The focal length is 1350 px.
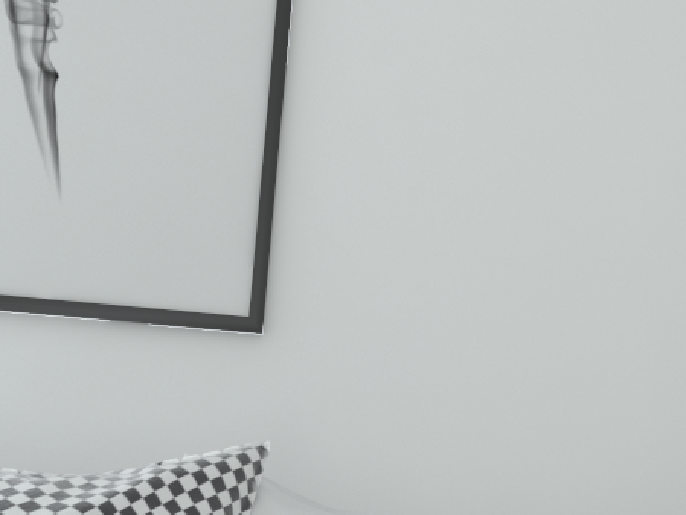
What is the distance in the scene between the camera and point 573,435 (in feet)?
5.83

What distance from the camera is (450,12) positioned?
184 cm

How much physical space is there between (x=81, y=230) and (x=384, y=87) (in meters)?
0.43

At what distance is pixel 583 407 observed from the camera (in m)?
1.78

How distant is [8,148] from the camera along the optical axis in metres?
1.77

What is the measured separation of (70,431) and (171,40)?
517mm

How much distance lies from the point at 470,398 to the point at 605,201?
33 cm

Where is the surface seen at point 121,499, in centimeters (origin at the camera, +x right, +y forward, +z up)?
(-21, 129, -23)

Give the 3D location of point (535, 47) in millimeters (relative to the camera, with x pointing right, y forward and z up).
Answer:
(262, 1840, 284)

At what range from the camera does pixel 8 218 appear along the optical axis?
5.78 feet

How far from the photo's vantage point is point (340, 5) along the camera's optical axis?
6.00 ft

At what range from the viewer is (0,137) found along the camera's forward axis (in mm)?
1775

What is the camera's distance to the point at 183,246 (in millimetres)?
1770

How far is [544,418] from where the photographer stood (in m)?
1.78

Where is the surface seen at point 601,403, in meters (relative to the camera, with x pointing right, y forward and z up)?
(0.35, 1.78, -0.19)

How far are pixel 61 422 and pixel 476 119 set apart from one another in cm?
67

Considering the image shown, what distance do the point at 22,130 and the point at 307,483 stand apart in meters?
0.57

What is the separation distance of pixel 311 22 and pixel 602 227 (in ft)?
1.55
